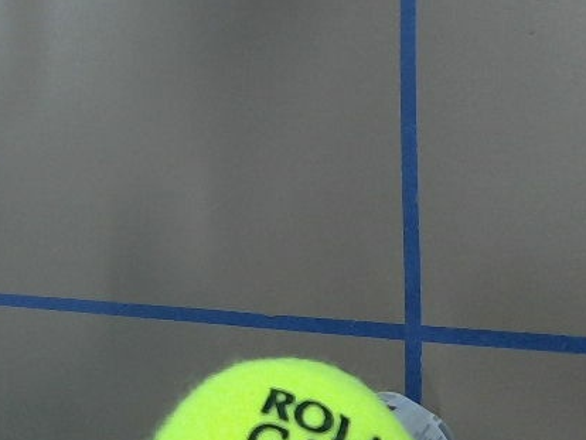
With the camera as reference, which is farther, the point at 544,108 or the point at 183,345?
the point at 183,345

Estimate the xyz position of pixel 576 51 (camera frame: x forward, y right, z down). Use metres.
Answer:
(0.403, 0.169, -0.101)

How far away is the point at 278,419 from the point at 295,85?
345 millimetres

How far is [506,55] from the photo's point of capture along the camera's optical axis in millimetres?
415

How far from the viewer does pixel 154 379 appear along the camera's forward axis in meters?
0.480

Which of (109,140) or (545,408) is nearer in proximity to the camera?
(545,408)

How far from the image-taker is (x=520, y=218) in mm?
409

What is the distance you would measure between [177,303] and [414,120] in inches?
8.31

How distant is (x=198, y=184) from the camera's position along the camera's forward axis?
0.476 m

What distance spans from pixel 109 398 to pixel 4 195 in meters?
0.192

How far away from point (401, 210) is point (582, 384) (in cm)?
14.2

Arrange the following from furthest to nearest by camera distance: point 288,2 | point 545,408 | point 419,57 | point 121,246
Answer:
point 121,246
point 288,2
point 419,57
point 545,408

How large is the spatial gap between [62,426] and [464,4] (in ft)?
1.389

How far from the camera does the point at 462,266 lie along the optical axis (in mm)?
418

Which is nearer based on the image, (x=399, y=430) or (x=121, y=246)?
(x=399, y=430)

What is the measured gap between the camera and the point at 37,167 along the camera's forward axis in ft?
1.718

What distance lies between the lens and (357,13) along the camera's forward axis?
17.53 inches

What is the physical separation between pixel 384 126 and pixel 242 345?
17.9cm

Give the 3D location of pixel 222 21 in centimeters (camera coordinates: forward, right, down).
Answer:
(47.6, -5.2, -14.7)

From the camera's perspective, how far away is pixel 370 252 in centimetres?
43.6

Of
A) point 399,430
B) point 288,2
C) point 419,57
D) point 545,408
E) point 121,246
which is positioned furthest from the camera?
point 121,246

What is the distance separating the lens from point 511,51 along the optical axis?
1.358 ft

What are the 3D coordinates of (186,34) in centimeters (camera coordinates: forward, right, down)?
(48.6, -8.1, -14.1)
